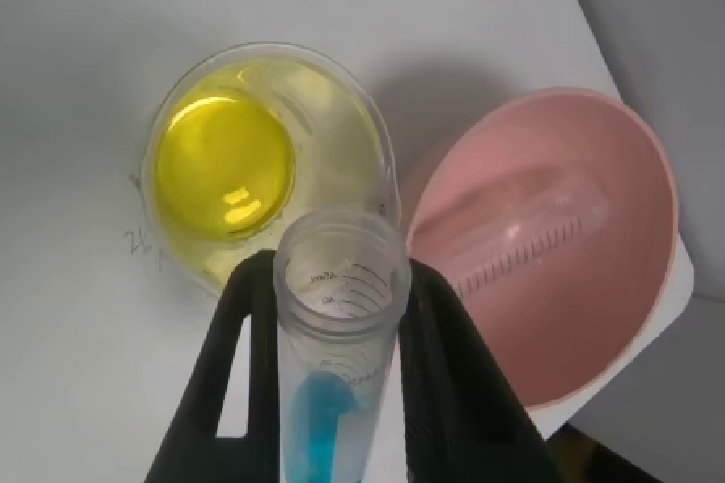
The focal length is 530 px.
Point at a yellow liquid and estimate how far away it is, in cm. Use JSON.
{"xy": [225, 146], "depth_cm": 25.0}
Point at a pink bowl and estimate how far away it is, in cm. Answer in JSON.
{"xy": [560, 315], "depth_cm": 29.2}
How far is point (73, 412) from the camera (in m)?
0.269
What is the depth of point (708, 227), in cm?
33.1
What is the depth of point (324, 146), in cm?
26.8
